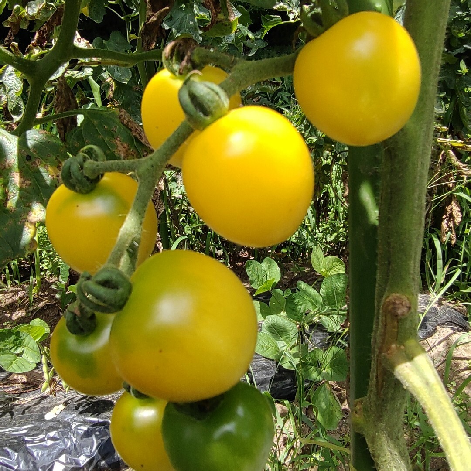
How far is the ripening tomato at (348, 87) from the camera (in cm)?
11.6
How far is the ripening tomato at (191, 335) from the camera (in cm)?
10.9
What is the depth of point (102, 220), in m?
0.143
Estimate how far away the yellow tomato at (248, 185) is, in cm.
11.3
